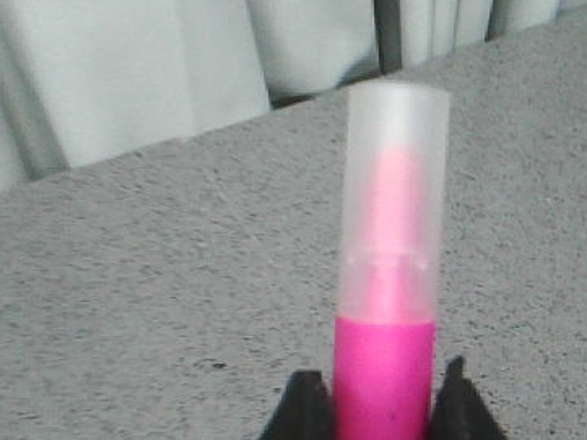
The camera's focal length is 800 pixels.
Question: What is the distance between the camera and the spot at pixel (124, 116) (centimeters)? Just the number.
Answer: 46.0

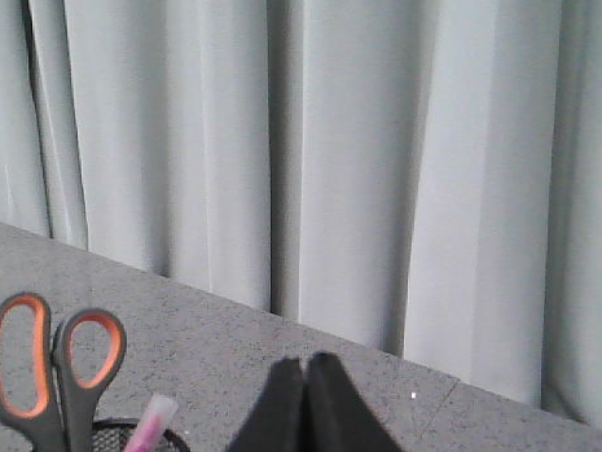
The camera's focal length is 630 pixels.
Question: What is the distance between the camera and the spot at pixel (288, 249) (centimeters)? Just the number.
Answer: 67.8

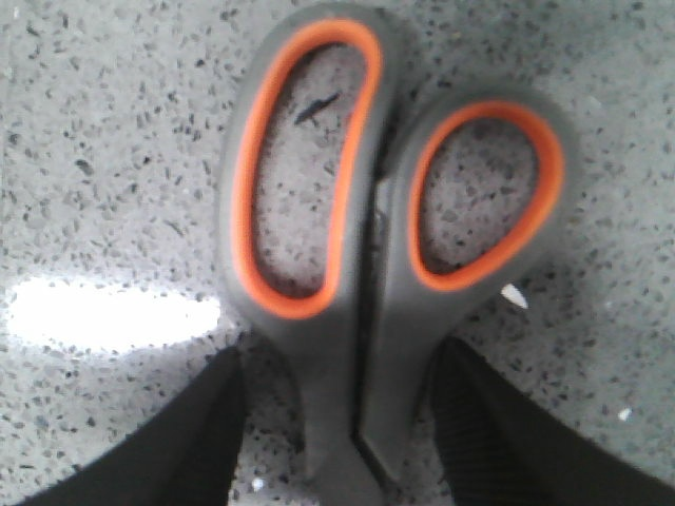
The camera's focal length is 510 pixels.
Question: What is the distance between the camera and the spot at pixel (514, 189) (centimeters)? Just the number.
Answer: 12.4

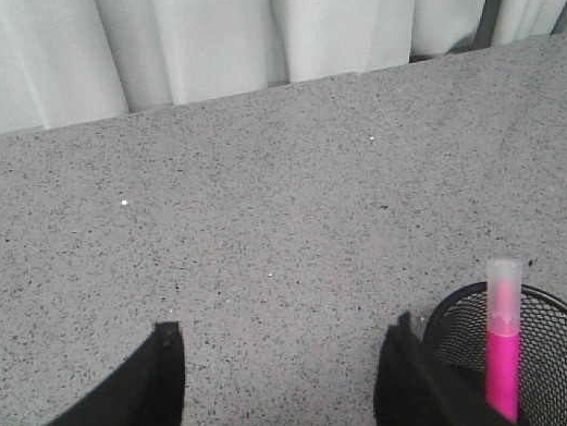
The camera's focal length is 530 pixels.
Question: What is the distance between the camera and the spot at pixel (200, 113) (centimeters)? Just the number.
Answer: 48.0

